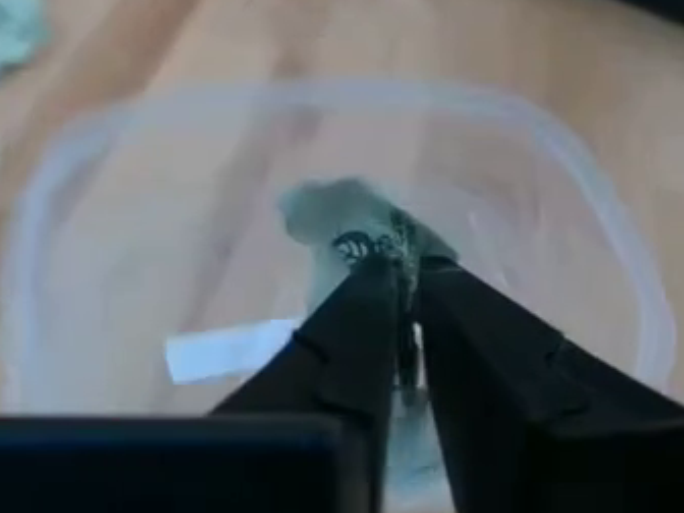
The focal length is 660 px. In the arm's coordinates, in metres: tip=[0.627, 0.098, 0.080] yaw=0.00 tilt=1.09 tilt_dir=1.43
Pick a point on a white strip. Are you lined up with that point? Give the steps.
White strip: pixel (231, 349)
Spot straight below the gripper: (315, 427)
Error right in the picture ≈ -0.022 m
Error up in the picture ≈ 0.016 m
Picture right, in the arm's axes = (cos(yaw), sin(yaw)) = (cos(0.00), sin(0.00)) = (1.000, 0.000)
Picture up, in the arm's axes = (-sin(yaw), cos(yaw)) = (0.000, 1.000)
Move = error right * picture right + error up * picture up = -0.022 * (1.000, 0.000) + 0.016 * (0.000, 1.000) = (-0.022, 0.016) m
New position = tip + move = (0.627, 0.098) + (-0.022, 0.016) = (0.605, 0.114) m
Length of the move = sqrt((-0.022)^2 + 0.016^2) = 0.027 m
Lined up (within 0.02 m)? 0.027 >= 0.02, so no
